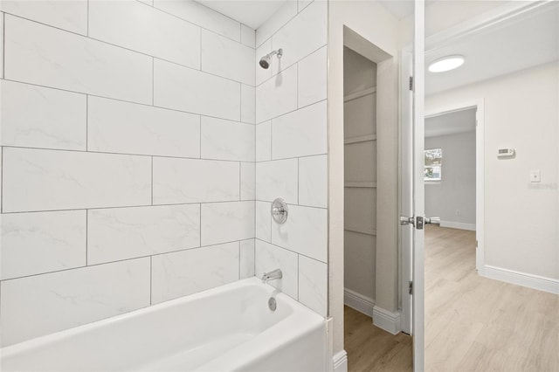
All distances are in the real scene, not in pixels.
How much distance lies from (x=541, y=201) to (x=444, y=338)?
178cm

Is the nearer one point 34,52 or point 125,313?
point 34,52

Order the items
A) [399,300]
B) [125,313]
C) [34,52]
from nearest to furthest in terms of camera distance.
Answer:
1. [34,52]
2. [125,313]
3. [399,300]

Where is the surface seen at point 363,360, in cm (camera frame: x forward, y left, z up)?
(149, -54, -111)

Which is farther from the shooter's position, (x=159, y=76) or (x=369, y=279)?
(x=369, y=279)

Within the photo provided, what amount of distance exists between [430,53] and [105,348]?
8.65ft

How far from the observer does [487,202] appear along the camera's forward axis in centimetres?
253

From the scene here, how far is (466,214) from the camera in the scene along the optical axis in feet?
12.2

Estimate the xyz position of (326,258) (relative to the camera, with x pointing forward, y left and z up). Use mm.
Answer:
(1229, -247, -380)

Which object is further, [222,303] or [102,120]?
[222,303]

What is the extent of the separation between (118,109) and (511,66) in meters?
3.29

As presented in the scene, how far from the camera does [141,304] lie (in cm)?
127

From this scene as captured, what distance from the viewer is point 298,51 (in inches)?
54.3

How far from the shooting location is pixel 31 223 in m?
1.02

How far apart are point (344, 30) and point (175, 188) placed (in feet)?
4.58

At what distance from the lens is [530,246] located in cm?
230

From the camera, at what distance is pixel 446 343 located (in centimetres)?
158

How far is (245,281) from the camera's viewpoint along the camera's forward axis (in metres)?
1.62

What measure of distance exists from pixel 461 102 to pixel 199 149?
99.3 inches

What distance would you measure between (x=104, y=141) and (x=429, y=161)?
3.35 metres

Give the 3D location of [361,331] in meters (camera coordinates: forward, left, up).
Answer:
(1.78, -0.63, -1.12)

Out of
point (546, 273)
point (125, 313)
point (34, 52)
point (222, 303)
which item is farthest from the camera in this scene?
point (546, 273)

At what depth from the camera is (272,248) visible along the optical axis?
5.11 feet
